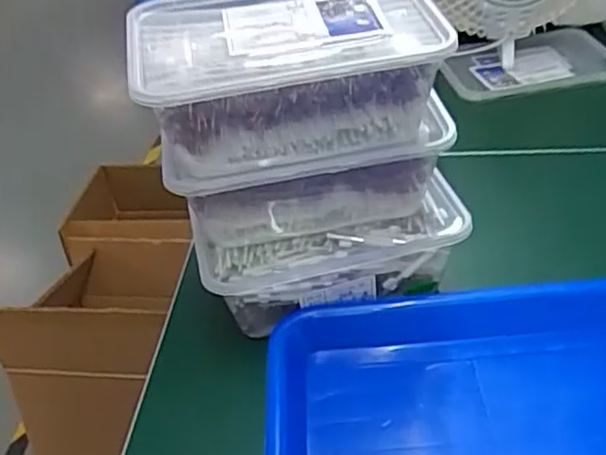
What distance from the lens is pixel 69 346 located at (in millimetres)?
881

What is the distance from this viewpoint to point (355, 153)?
0.388m

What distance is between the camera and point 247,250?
1.402 feet

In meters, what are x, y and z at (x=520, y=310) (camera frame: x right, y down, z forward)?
(0.134, 0.051, 0.409)

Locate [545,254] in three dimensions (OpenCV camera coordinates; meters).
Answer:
(0.225, 0.025, 0.619)

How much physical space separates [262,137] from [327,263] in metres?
0.084

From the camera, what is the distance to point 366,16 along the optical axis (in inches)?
15.27

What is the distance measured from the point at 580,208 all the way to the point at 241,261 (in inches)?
13.34

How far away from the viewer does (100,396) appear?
0.905 meters

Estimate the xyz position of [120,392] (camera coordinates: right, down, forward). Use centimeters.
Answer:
(-24.3, 22.1, 89.9)

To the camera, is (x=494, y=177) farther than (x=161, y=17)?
Yes

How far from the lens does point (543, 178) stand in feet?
1.941

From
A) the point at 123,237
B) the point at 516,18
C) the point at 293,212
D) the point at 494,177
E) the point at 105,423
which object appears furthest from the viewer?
the point at 123,237

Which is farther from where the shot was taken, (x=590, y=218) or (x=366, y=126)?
(x=590, y=218)

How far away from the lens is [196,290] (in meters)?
0.443

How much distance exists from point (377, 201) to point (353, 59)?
10.6 cm

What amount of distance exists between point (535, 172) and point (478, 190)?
0.050m

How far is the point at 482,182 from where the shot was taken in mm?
597

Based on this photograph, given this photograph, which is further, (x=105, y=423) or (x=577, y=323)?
(x=105, y=423)

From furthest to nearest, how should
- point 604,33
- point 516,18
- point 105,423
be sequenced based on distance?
point 105,423 → point 604,33 → point 516,18

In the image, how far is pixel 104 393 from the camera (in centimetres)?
90.3

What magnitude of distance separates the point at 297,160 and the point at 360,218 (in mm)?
66

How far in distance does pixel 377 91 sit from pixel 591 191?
0.305m
